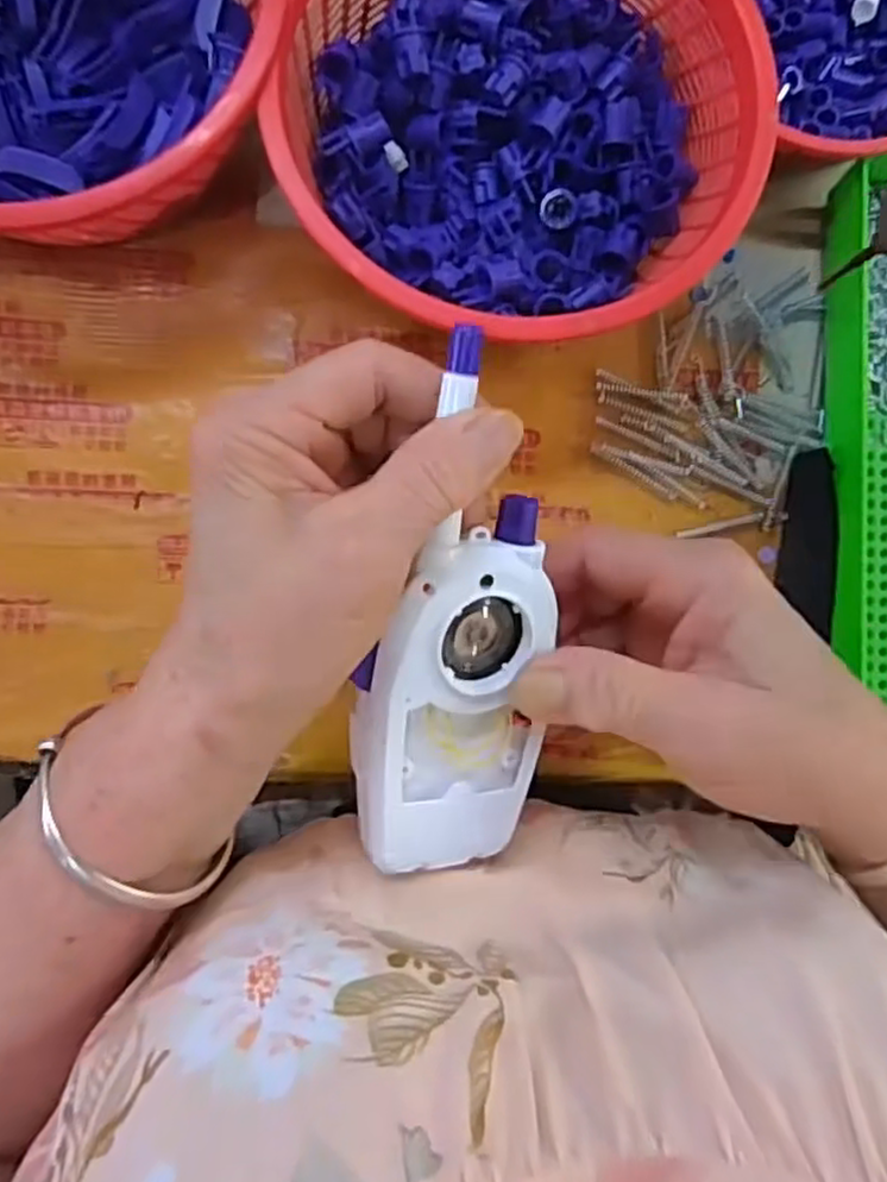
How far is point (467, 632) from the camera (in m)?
0.235
